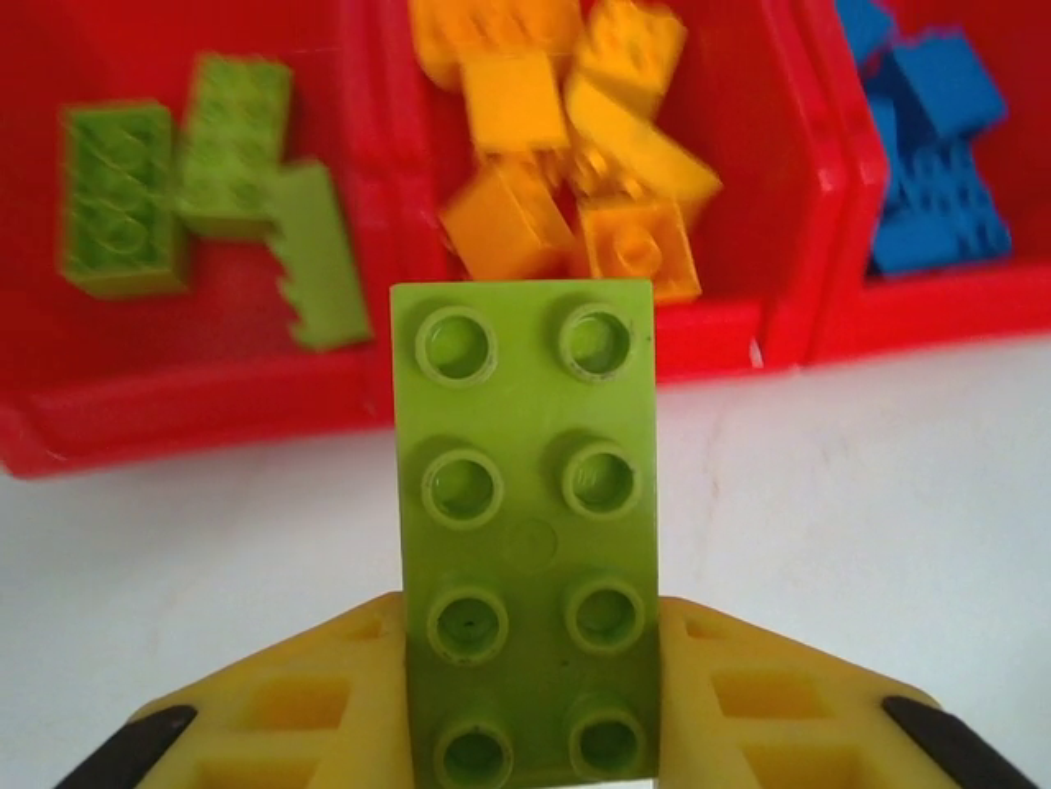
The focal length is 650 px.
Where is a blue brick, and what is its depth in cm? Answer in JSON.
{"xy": [936, 81], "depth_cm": 23.8}
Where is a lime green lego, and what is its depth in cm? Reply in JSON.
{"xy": [523, 378], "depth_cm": 7.8}
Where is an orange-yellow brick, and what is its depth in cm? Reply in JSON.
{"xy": [504, 226], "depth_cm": 21.5}
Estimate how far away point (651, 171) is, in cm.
21.8
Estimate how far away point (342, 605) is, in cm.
21.0
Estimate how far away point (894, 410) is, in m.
0.24
